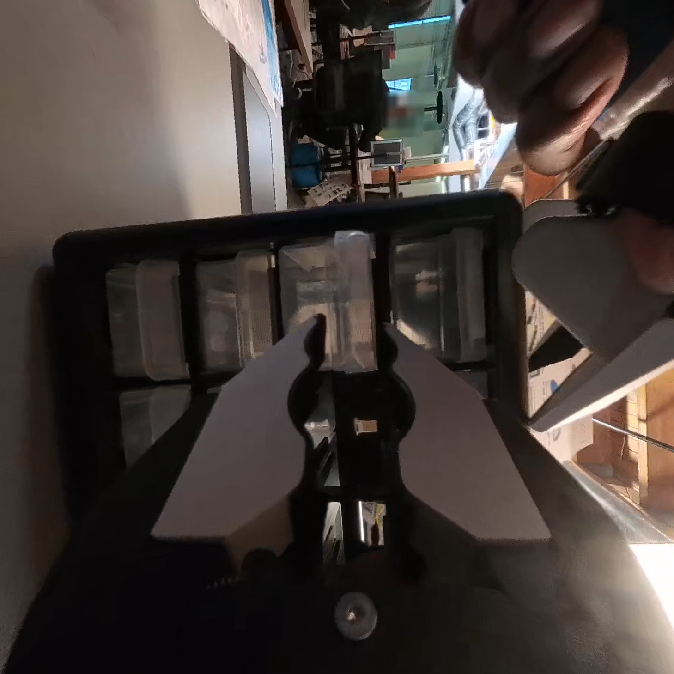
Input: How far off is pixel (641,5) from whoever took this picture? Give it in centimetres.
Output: 9.9
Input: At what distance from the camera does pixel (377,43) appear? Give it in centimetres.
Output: 386.1
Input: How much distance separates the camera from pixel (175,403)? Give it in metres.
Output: 0.178
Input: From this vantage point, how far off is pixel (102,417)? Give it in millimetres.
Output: 182
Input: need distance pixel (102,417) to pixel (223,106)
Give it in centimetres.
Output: 35.3
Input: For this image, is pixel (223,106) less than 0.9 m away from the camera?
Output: Yes
